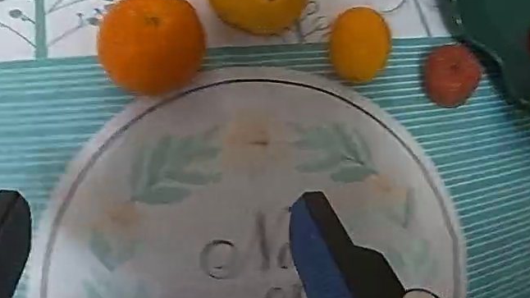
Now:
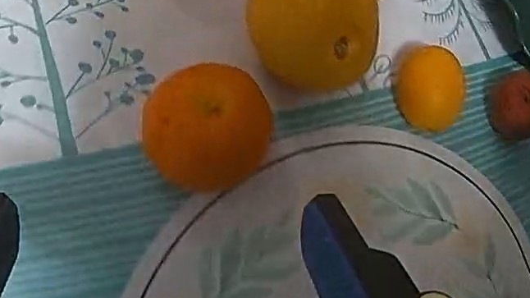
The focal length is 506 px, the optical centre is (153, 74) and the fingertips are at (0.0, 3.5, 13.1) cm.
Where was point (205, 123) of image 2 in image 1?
[144, 34]
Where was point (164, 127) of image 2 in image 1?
[114, 37]
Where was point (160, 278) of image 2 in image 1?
[96, 165]
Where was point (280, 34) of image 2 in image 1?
out of view
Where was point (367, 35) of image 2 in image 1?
out of view
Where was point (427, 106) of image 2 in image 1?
[352, 57]
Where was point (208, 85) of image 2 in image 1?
[151, 6]
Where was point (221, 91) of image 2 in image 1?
[159, 11]
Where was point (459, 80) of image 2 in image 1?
[386, 41]
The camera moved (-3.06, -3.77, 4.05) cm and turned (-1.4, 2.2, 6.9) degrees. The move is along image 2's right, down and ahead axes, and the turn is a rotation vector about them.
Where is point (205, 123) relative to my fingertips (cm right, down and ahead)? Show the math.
In image 1: (144, 34)
Lens distortion: small
With the camera's turn undone = (144, 34) rotated by (1.4, -2.2, -6.9) degrees = (119, 24)
Disparity in y = 24 - 123 = -99 px
Pixels from centre = 24 - 74 = -50 px
Depth = (focal length * move down - pixels from centre * move ahead) / disparity = (506 * (-3.77) - (-50) * 4.05) / (-99) = (-1907.62 - (-202.5)) / (-99) = -1705.12 / (-99) = 17.2 cm
Right of the camera = (x - centre x) * depth / focal length = (205 - 153) * 17.2 / 506 = 1.8 cm
Down from the camera = (y - centre y) * depth / focal length = (123 - 74) * 17.2 / 506 = 1.7 cm
From the fingertips = (right, down, depth) - fingertips = (1.8, 1.7, 17.2) - (0.0, 3.5, 13.1) = (1.8, -1.8, 4.1) cm
Between the fingers? no
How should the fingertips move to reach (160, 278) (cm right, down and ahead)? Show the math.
In image 1: (96, 165)
Lens distortion: too large to triangulate
Estimated depth: about 17.5 cm
Right of the camera: about 0.2 cm
Down from the camera: about 7.5 cm
From the fingertips = (right, down, depth) - fingertips = (0.2, 7.5, 17.5) - (0.0, 3.5, 13.1) = (0.2, 4.0, 4.4) cm
Between the fingers? no
